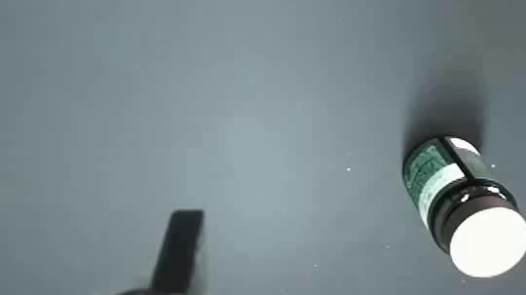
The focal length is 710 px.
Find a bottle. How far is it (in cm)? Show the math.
Pixel: (455, 189)
Edges: (429, 233), (497, 182)
Apparent size = sqrt((497 - 429)**2 + (233 - 182)**2) = 85 px
True size ~ 5.9 cm
Distance = focal length * true size / apparent size = 710 * 5.9 / 85 = 49.3 cm
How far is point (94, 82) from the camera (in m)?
0.537
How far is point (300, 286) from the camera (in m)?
0.635
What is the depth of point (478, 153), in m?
0.589
